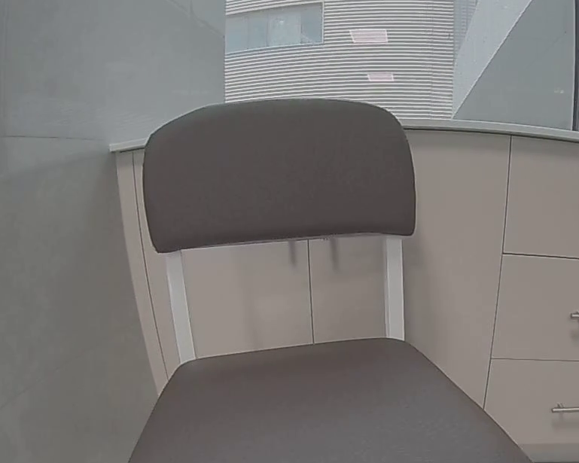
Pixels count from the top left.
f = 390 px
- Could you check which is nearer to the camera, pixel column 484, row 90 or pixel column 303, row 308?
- Pixel column 303, row 308
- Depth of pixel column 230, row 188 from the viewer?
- 56.0 cm
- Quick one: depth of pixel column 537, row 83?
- 114.7 cm
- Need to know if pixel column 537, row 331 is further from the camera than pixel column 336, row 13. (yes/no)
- No
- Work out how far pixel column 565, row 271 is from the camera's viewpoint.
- 63.4 cm
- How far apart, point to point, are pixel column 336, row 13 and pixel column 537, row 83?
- 70.7 cm
